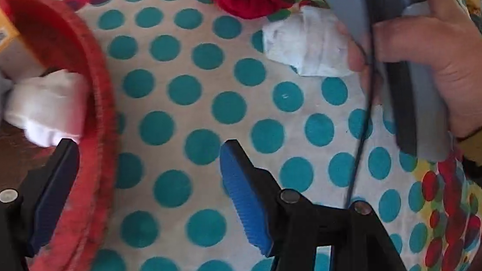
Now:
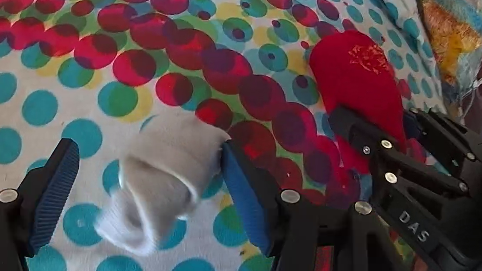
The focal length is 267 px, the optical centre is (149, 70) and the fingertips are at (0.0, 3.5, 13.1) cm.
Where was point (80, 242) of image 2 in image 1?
[289, 110]
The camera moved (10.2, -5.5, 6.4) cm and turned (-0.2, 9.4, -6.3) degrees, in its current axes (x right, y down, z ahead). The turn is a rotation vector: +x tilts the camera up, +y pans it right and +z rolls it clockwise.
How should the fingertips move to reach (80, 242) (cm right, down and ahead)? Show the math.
In image 1: (289, 110)
Lens distortion: too large to triangulate
Depth by eye ≈ 11.7 cm
Right of the camera ≈ -3.7 cm
Down from the camera ≈ 9.1 cm
From the fingertips = (right, down, depth) - fingertips = (-3.7, 9.1, 11.7) - (0.0, 3.5, 13.1) = (-3.7, 5.6, -1.4) cm
Is that point where the fingertips would close? no
